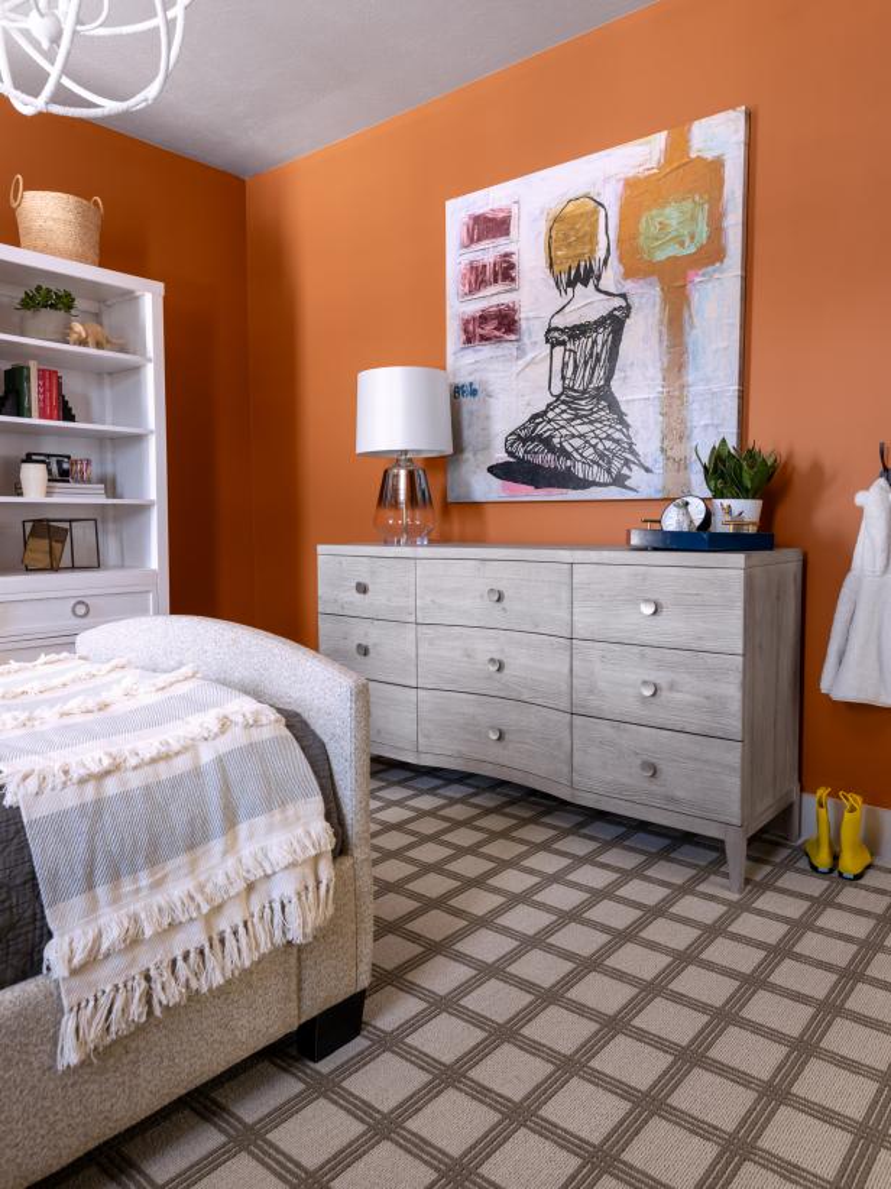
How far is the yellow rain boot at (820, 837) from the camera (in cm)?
235.7
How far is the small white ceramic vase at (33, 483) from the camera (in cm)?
313.1
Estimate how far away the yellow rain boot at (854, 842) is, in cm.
230.9
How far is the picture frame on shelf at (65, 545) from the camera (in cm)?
331.1
